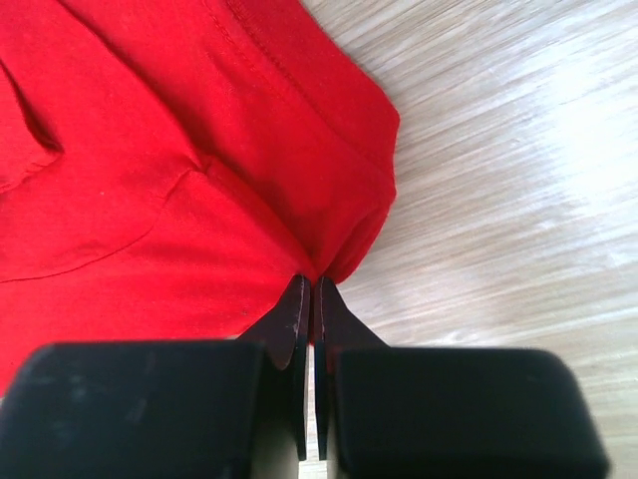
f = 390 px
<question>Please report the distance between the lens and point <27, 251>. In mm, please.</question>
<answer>Approximately 203 mm</answer>
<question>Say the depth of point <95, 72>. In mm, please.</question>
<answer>Approximately 155 mm</answer>
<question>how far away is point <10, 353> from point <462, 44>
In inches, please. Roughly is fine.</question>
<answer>Approximately 12 in</answer>
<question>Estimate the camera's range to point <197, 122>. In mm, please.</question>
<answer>Approximately 152 mm</answer>
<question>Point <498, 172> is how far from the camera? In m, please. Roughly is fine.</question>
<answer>Approximately 0.13 m</answer>
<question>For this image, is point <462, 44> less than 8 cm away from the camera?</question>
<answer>No</answer>
